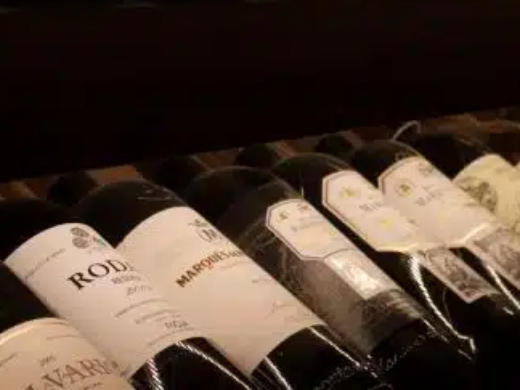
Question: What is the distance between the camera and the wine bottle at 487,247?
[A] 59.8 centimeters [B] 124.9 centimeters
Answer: B

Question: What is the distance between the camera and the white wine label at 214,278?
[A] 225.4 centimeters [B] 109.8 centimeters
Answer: B

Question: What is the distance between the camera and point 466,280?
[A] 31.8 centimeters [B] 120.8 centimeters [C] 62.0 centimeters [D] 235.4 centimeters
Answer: B

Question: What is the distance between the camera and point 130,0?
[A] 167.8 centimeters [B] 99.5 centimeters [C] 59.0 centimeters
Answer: B

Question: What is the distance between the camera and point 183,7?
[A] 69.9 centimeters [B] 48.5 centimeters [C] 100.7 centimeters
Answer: C

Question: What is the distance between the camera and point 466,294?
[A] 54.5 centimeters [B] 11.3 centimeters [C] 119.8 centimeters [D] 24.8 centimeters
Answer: C

